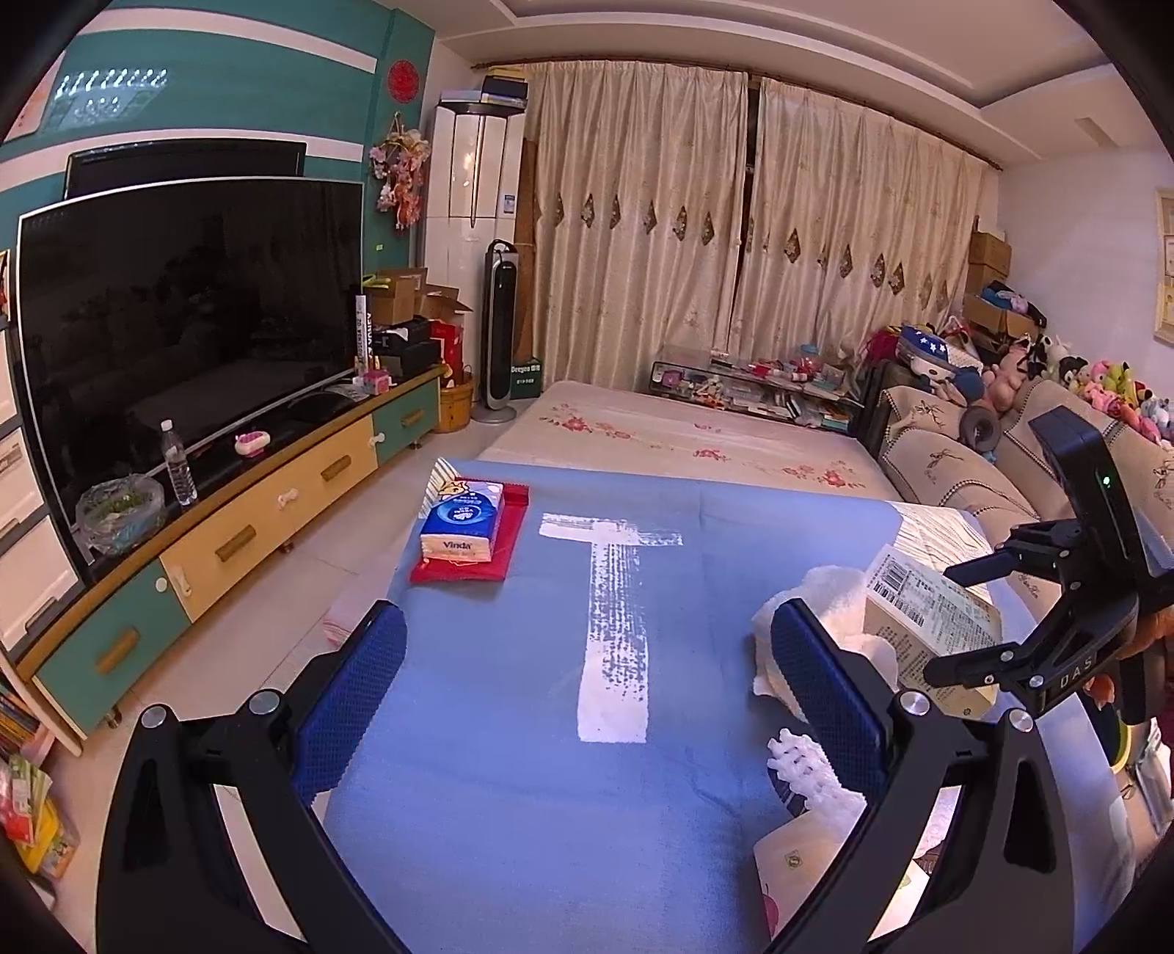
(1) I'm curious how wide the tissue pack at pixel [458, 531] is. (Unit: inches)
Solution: About 2.2 in.
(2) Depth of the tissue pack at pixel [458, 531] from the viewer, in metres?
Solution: About 0.314 m.
